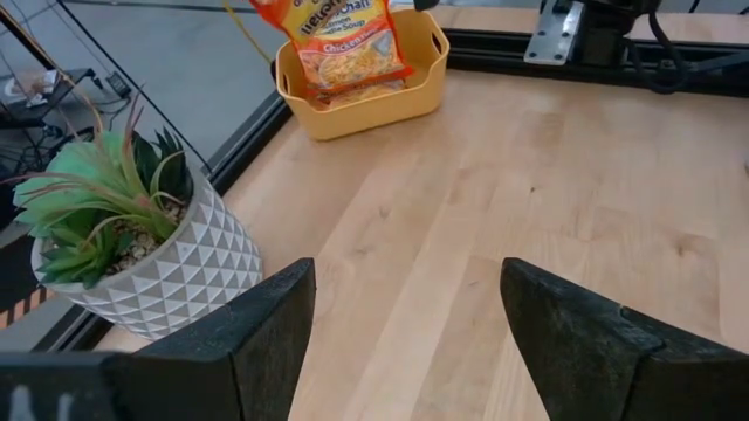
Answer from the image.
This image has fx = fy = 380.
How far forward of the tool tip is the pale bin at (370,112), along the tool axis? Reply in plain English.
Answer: Close to 14.6 inches.
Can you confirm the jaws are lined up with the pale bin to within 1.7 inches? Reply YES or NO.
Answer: YES.
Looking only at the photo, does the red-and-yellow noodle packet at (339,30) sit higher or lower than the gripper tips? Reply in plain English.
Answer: The red-and-yellow noodle packet at (339,30) is higher in the photo.
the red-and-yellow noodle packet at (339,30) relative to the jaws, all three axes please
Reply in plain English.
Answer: 2.3 inches left, 4.3 inches up and 16.1 inches forward.
